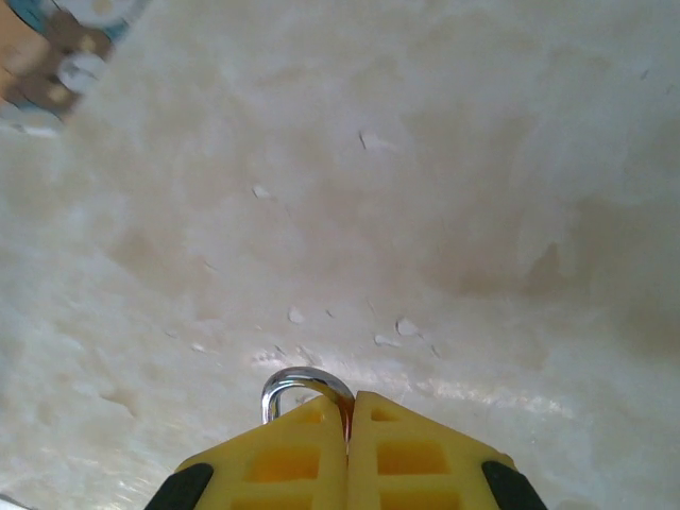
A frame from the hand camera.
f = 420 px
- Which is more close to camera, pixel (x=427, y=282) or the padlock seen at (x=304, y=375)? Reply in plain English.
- The nearer one is the padlock seen at (x=304, y=375).
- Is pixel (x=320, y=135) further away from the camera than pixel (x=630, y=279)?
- yes
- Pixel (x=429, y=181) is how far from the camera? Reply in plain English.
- Roughly 154 millimetres.
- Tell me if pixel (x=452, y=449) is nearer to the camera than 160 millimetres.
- yes
